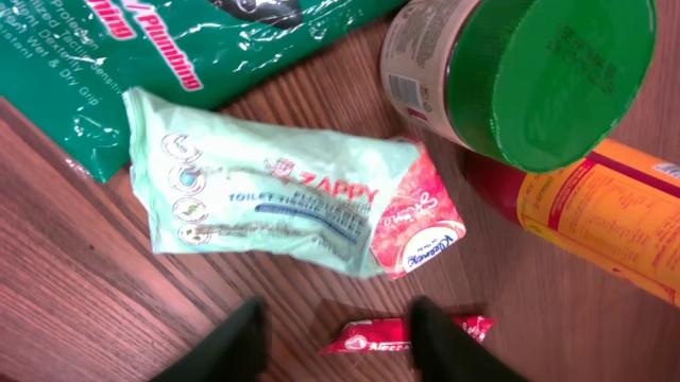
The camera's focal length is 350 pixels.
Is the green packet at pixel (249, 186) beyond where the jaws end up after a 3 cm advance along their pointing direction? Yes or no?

yes

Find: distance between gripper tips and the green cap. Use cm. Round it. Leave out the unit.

10

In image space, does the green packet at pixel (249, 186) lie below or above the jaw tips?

above

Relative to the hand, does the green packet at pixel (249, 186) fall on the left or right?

left

